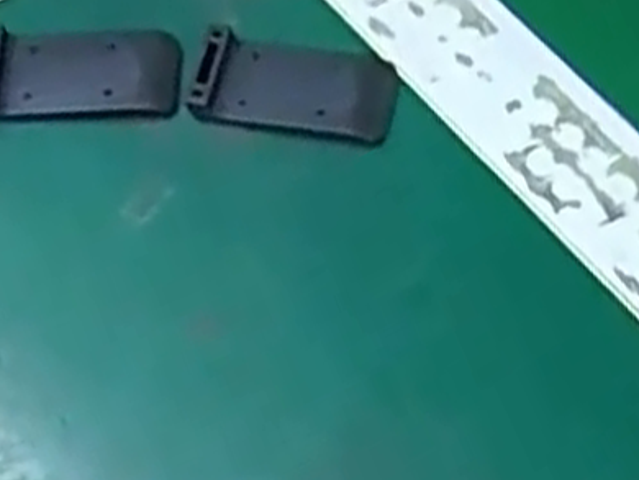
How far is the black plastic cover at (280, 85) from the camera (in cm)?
35.2
